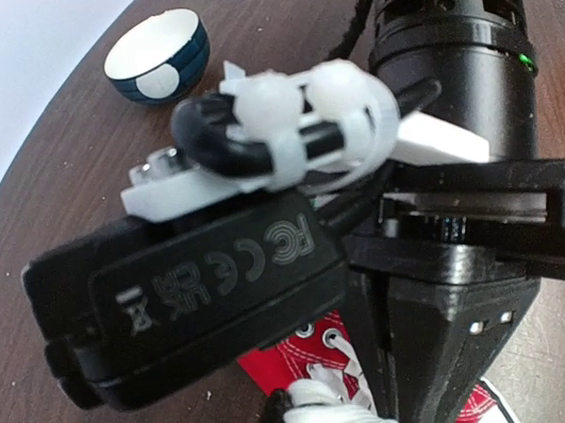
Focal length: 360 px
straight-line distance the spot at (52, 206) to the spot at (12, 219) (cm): 8
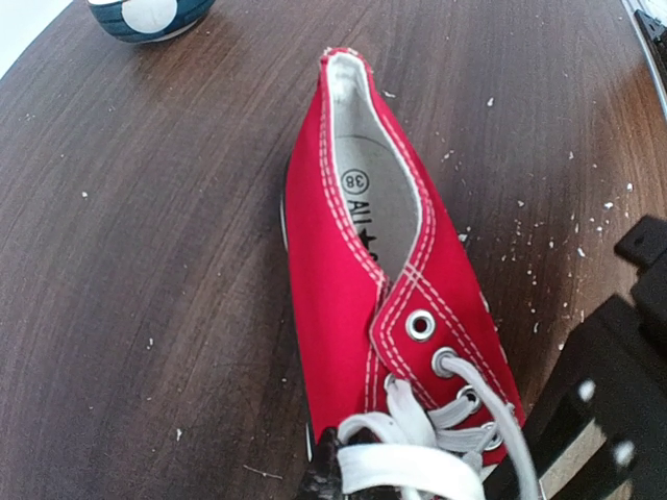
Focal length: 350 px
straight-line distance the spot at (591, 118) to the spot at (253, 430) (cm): 30
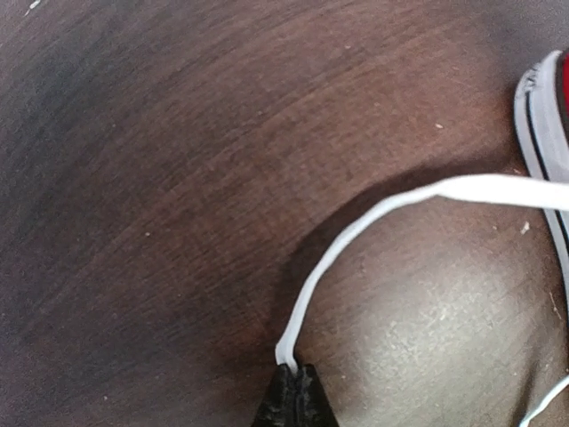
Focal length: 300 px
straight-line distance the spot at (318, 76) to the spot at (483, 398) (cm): 15
